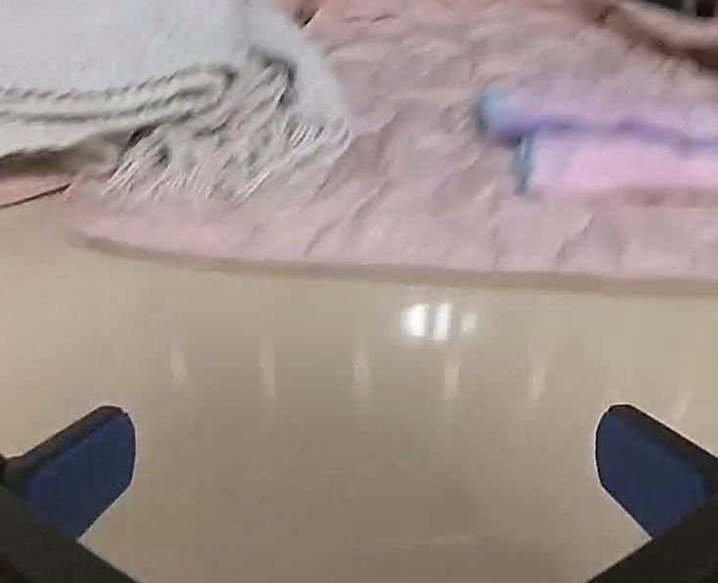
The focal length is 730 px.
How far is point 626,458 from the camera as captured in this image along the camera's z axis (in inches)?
4.97

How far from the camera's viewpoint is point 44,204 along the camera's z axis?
1.309ft

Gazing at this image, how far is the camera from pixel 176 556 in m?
0.211

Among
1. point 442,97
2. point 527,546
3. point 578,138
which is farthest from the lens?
point 442,97

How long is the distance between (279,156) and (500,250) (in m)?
0.131

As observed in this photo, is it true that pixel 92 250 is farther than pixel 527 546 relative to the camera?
Yes

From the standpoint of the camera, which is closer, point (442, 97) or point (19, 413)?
point (19, 413)

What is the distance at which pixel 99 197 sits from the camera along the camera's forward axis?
0.384 meters

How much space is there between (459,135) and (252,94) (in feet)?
0.465

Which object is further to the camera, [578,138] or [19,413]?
[578,138]

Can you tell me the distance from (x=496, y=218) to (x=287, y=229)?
10.8cm

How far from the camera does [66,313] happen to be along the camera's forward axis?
0.315 metres

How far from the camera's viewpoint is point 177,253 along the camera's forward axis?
1.151 feet

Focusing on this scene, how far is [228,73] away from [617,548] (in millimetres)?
307

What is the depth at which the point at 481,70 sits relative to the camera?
0.591 metres

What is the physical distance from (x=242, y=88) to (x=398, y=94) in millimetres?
169

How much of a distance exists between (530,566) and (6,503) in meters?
0.167

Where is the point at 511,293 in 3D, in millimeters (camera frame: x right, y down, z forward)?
(70, 2, 329)

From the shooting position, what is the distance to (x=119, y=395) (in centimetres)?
27.1

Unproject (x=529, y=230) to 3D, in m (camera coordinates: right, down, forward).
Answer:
(0.087, -0.030, 0.365)

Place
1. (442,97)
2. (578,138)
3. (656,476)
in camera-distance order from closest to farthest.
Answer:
(656,476) → (578,138) → (442,97)

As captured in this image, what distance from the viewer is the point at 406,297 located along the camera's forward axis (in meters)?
0.327

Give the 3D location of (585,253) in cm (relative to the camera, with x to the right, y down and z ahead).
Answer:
(11.1, -1.8, 34.7)
